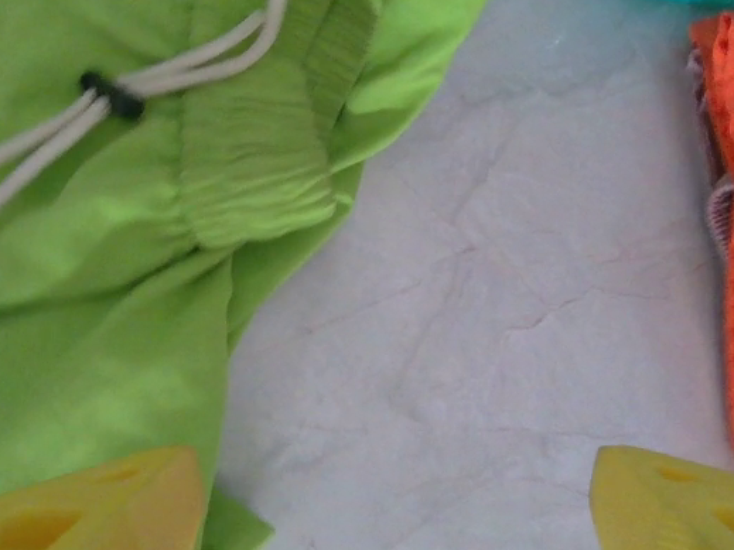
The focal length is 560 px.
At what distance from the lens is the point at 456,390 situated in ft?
0.873

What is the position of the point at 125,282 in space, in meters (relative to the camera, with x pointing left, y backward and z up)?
(0.078, -0.182, -0.002)

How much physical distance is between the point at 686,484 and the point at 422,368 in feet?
0.621

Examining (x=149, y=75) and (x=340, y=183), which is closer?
(x=149, y=75)

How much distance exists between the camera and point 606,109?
1.116 ft

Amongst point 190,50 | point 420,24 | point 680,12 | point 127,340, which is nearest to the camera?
point 127,340

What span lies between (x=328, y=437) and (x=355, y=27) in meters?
0.170

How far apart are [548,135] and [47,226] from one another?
25.9cm

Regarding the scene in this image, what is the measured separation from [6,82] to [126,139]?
4.0 cm

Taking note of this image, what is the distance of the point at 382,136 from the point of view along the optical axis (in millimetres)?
235

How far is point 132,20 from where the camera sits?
0.641 ft

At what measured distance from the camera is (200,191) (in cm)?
18.0

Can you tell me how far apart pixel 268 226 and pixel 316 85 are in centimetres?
7.1

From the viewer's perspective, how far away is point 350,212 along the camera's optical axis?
0.854ft

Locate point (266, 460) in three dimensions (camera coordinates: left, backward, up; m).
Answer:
(0.040, -0.228, -0.075)

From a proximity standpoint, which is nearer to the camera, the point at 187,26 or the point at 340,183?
the point at 187,26

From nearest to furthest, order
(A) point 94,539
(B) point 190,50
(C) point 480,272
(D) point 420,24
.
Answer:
(A) point 94,539 < (B) point 190,50 < (D) point 420,24 < (C) point 480,272

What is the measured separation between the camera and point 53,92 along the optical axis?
0.598ft

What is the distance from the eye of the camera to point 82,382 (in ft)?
0.545

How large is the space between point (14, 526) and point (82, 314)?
4.48 inches

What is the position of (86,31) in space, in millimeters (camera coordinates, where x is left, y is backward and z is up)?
(94, -189, 82)

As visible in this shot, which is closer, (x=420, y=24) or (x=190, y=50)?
(x=190, y=50)

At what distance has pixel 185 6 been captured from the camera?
0.204 meters
